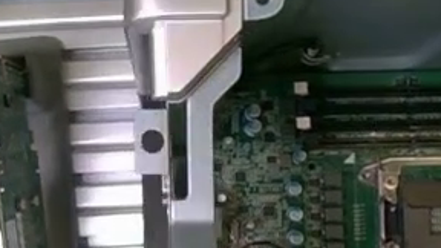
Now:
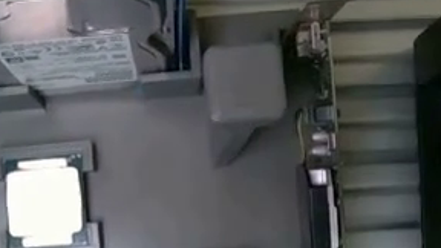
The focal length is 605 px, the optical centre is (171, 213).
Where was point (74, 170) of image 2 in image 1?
out of view
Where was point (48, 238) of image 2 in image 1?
out of view
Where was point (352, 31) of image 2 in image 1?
[90, 57]
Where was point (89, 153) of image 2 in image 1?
out of view
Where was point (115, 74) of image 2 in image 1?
out of view
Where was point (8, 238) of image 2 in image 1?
out of view
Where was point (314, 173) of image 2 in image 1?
out of view
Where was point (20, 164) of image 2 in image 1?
out of view
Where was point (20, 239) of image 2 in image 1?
out of view
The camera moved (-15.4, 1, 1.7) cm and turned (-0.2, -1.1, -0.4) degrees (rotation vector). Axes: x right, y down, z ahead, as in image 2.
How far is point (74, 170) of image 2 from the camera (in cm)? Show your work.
Same point in image 1: out of view, so can't triangulate
Depth: about 34.6 cm
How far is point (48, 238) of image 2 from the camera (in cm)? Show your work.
Same point in image 1: out of view, so can't triangulate
Depth: about 34.5 cm
